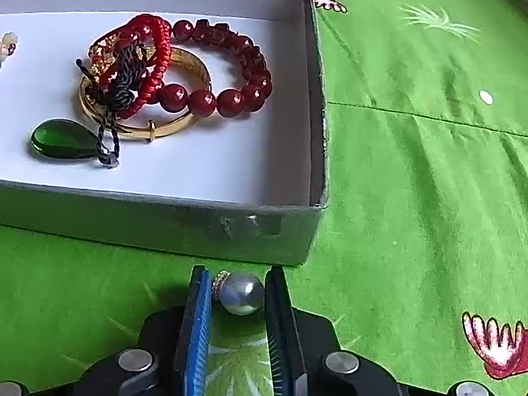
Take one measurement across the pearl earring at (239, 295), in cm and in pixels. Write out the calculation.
Real span ≈ 1.4 cm
Endpoints: (239, 271), (239, 316)
Span in the image = 316 - 271 = 45 px
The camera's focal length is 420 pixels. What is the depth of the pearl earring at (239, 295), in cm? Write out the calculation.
Depth = focal length * real span / span in the image = 420 * 1.4 / 45 = 13.1 cm
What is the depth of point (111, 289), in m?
0.131
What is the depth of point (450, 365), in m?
0.115
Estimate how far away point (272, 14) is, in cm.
24.2
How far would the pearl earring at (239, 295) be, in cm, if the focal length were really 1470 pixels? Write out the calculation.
Depth = focal length * real span / span in the image = 1470 * 1.4 / 45 = 45.7 cm
